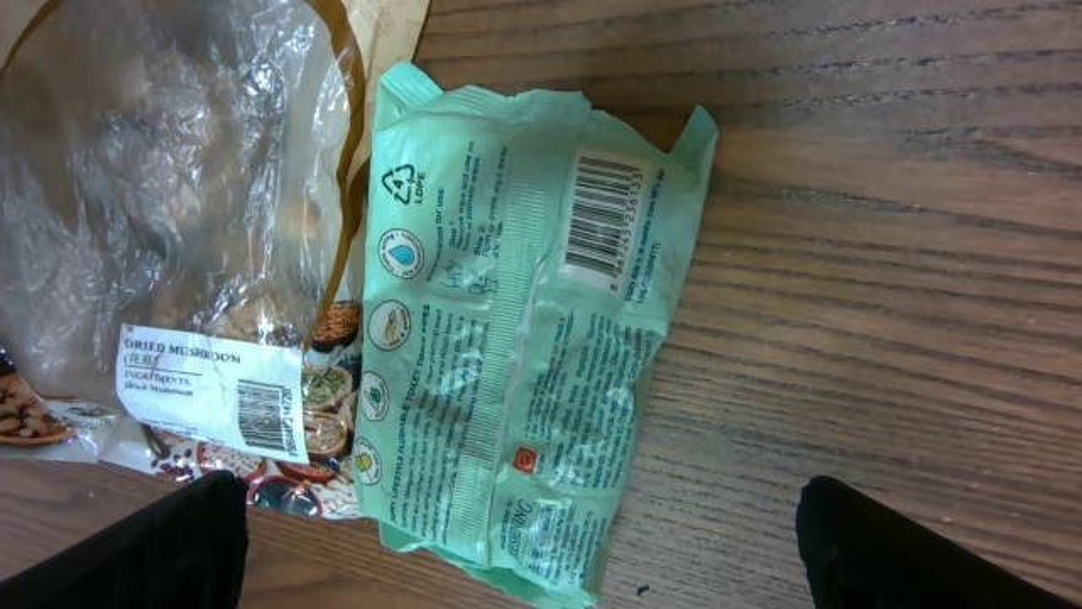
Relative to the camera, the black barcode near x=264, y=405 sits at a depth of 149 millimetres.
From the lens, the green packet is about 119 millimetres away.
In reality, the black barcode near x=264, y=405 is 15 millimetres wide.
